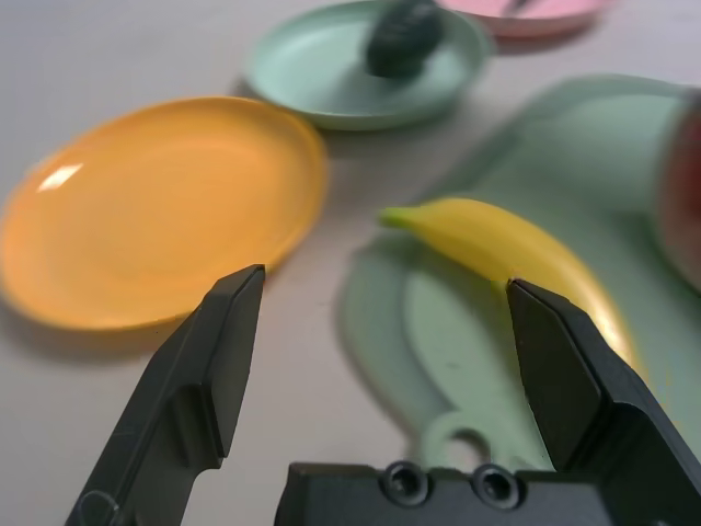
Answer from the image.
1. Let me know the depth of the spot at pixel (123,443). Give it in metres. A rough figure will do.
It's 0.07m away.
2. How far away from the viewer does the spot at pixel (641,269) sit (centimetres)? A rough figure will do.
21cm or so.
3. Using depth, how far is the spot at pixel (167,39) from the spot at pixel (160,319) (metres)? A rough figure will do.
Best guess: 0.35m.
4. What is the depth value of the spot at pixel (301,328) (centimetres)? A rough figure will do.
21cm or so.
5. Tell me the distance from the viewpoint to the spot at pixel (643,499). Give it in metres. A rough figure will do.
Roughly 0.07m.
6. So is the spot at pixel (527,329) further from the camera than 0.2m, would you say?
No
